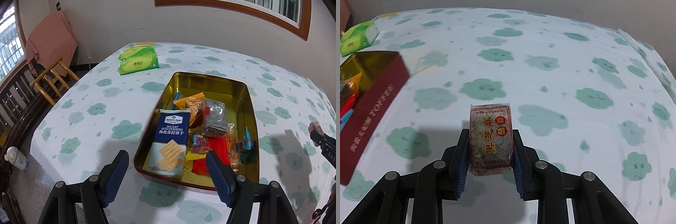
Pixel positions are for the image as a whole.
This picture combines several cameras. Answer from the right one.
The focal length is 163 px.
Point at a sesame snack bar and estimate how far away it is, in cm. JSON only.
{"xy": [491, 140], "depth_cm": 10.1}
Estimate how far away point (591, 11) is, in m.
0.866
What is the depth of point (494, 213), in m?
0.115
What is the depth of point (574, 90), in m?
0.224
